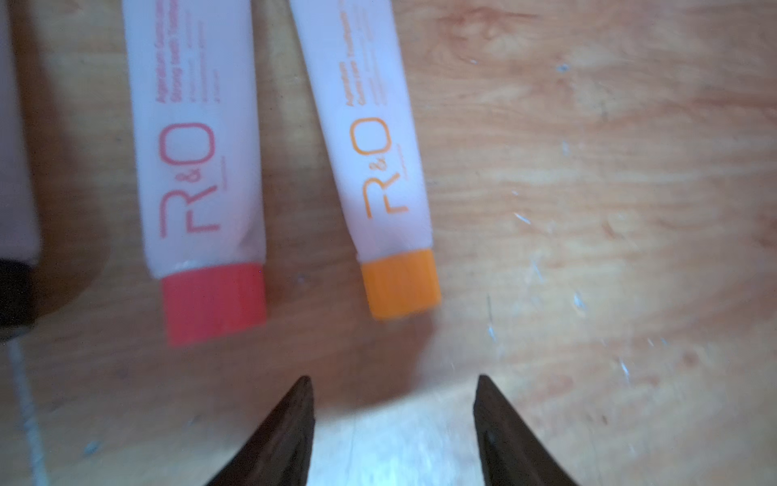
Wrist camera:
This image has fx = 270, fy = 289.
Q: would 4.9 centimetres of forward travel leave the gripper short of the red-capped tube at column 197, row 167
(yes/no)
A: no
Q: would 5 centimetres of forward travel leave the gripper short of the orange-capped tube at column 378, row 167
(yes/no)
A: no
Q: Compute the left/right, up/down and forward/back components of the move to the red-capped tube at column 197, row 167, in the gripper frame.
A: 0.060 metres left / 0.068 metres up / 0.022 metres forward
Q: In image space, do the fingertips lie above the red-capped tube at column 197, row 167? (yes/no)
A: no
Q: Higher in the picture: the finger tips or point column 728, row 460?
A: the finger tips
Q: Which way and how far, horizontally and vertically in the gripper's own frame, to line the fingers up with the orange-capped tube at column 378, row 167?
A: 0.004 metres left / 0.065 metres up
